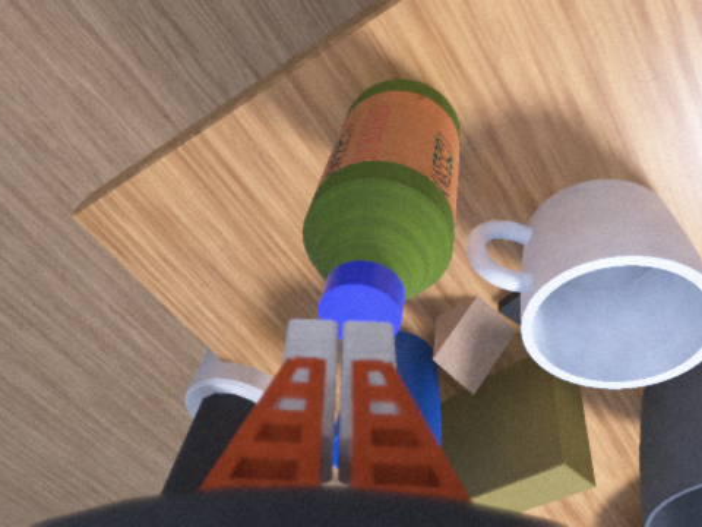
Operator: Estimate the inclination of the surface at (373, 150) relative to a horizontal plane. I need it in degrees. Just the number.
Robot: 90
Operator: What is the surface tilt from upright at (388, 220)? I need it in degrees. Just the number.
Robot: 33
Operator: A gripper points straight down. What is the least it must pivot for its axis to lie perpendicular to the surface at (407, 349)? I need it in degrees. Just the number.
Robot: 82
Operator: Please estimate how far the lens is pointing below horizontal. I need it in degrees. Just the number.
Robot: 49
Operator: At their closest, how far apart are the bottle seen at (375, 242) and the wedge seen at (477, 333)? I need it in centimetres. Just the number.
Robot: 9.0
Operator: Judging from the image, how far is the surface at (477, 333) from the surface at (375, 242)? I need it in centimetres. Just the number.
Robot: 18.7
